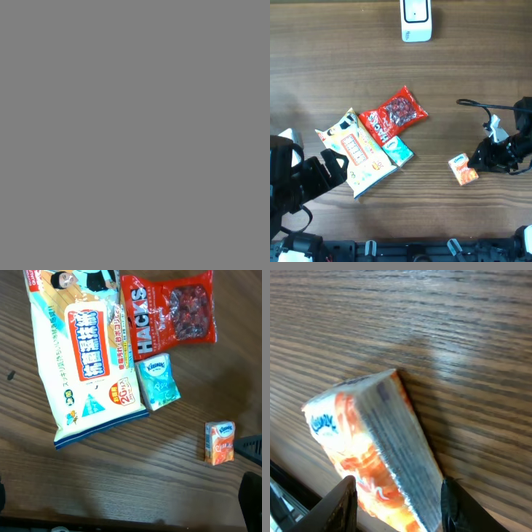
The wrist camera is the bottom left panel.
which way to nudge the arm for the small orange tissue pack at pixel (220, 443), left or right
right

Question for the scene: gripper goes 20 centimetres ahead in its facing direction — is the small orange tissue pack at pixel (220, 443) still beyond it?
yes

